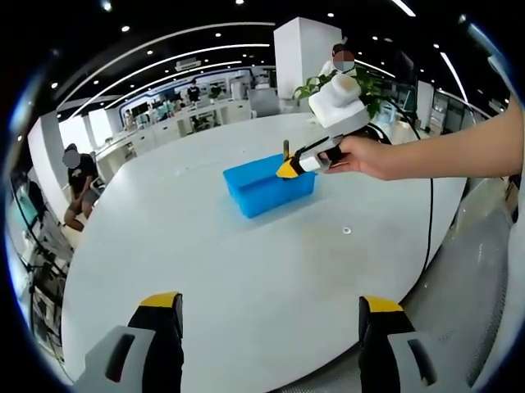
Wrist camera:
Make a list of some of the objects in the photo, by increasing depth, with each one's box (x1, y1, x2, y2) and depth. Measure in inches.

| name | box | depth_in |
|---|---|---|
| white desk | [62, 114, 465, 393] | 8.1 |
| blue plastic bin | [223, 154, 316, 218] | 15.4 |
| green potted plant | [293, 66, 381, 119] | 18.7 |
| grey office chair | [248, 88, 281, 118] | 84.7 |
| green potted plant | [208, 86, 222, 100] | 156.1 |

